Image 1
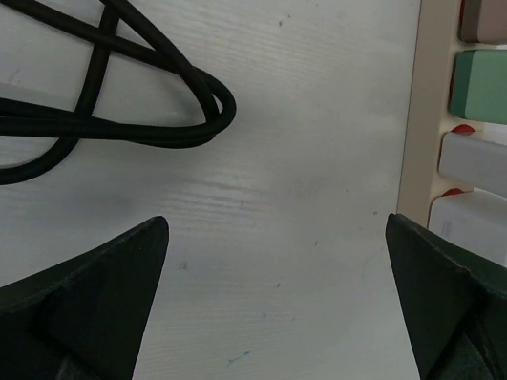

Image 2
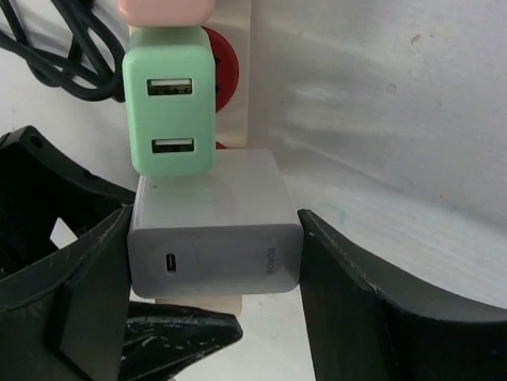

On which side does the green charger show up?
left
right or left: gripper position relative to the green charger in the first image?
left
